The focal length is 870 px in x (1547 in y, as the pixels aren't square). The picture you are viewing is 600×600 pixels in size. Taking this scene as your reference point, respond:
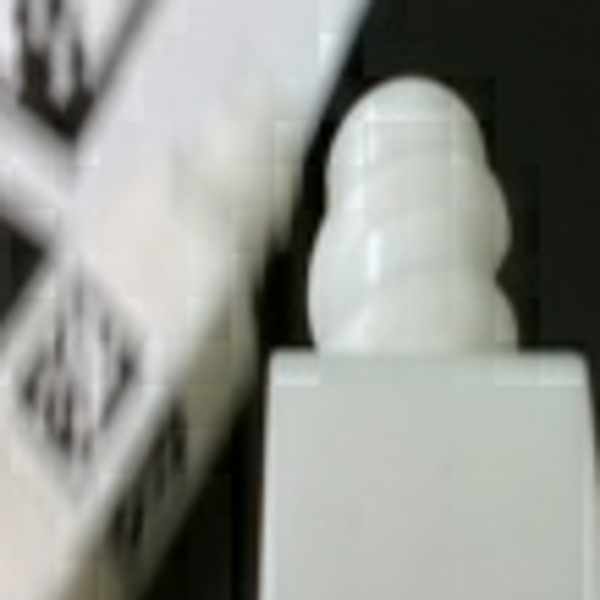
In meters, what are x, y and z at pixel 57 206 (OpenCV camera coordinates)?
(-0.063, -0.014, 0.234)

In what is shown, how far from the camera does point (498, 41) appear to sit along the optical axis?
240 mm

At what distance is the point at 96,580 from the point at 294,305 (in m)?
0.061

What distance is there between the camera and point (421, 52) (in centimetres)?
24.0

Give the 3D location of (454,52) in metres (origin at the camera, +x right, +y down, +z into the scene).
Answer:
(0.043, -0.039, 0.239)

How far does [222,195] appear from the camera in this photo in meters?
0.214

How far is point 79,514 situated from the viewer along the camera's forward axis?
7.46 inches

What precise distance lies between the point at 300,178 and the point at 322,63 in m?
0.023

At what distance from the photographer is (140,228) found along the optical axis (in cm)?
21.1

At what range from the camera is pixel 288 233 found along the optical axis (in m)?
0.226

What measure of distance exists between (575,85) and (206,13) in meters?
0.104

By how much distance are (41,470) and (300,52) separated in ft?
0.313

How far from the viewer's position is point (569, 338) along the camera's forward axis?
0.686 ft

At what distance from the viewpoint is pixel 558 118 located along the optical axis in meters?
0.230

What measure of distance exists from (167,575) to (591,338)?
0.106m

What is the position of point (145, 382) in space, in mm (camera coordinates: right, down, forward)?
(-34, 10, 197)

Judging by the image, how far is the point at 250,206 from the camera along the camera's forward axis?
21.5cm

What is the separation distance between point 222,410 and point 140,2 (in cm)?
8.0
